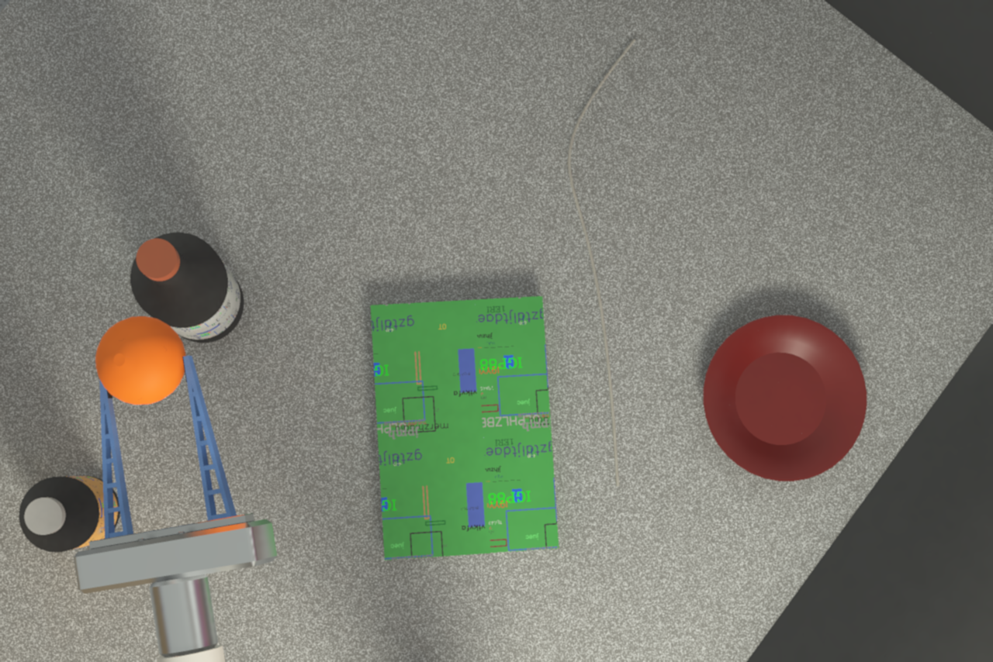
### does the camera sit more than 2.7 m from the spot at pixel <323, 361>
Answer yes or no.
No

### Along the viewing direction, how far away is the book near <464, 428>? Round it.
I'd estimate 1.4 m.

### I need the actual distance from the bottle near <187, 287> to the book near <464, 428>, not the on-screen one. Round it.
0.3 m

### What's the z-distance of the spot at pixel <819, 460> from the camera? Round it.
Maybe 1.4 m.

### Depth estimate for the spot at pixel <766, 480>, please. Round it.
Close to 1.5 m.

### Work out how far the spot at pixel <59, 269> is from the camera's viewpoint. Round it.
About 1.4 m.

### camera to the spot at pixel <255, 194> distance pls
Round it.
Its depth is about 1.4 m.

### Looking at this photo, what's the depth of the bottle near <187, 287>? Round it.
Around 1.2 m.

